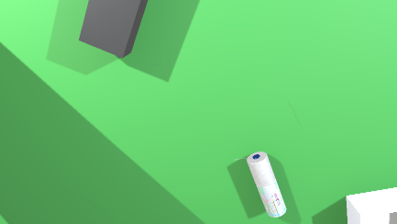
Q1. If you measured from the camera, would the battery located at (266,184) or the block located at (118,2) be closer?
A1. The block

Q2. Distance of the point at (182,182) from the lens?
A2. About 31.9 cm

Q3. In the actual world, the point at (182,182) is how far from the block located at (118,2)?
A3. About 19.1 cm

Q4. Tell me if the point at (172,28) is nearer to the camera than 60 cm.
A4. Yes

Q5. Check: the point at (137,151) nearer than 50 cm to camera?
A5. Yes

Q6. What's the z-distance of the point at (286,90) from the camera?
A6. About 28.4 cm

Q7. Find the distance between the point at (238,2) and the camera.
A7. About 25.9 cm

